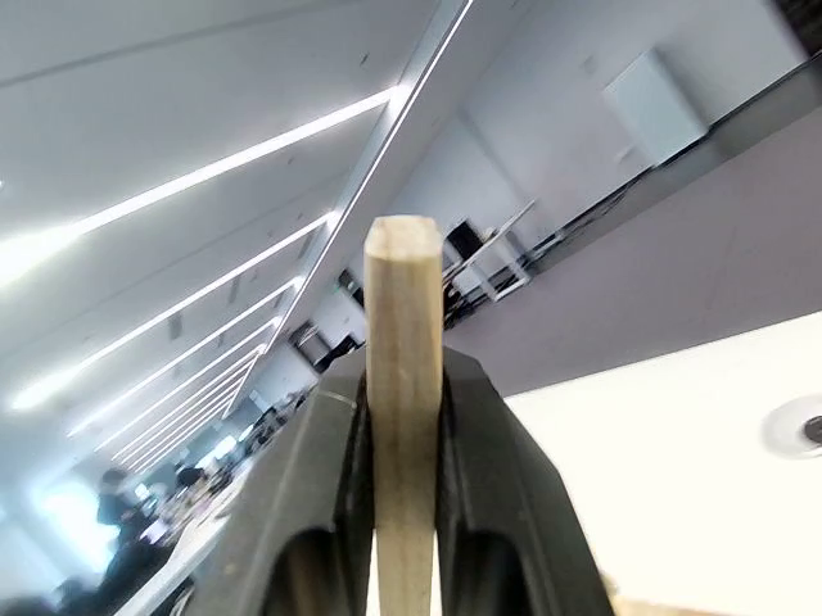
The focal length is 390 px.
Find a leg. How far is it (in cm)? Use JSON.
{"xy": [402, 334], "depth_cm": 6.3}
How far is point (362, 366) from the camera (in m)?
0.073
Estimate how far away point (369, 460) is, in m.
0.067
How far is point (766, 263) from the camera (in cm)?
141.6
